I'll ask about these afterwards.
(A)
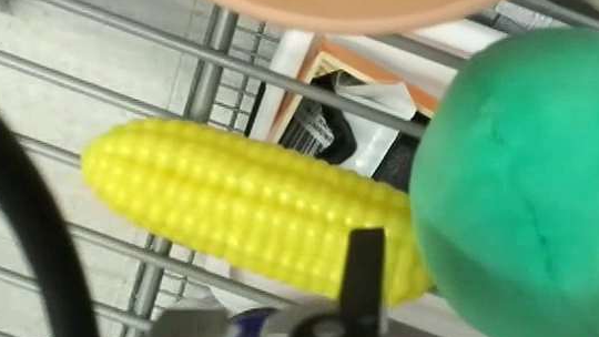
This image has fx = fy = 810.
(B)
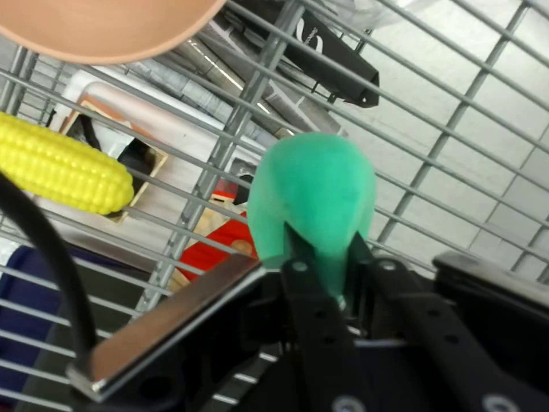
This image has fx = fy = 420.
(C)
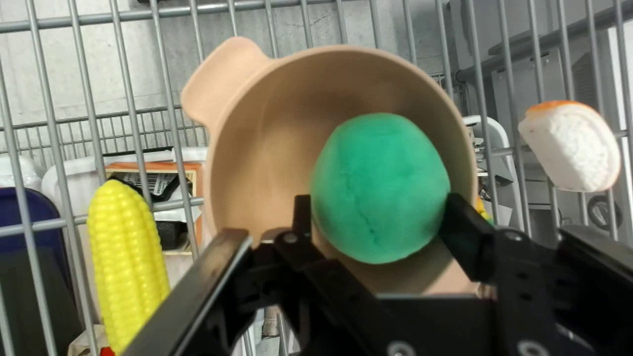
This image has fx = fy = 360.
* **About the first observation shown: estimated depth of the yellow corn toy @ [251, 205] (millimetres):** 209
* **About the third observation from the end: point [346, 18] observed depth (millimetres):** 169
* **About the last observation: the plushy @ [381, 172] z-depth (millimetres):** 151
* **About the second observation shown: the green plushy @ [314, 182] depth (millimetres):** 168
